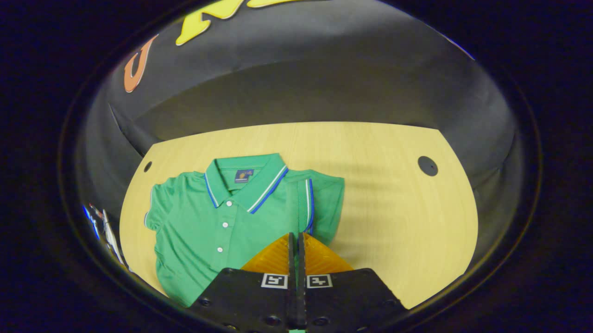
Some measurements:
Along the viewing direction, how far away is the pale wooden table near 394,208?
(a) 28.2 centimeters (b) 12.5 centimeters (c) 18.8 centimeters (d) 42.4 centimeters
c
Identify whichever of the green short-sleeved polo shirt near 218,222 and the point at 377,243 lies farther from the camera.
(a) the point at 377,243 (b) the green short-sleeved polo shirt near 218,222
b
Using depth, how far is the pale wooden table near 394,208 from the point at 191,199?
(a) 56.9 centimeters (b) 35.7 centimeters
b
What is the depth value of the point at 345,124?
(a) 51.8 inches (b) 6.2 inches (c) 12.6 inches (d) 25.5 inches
c
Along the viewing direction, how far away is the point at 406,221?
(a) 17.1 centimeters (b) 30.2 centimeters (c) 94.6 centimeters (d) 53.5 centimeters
a
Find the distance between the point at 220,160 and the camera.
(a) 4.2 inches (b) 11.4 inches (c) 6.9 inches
b
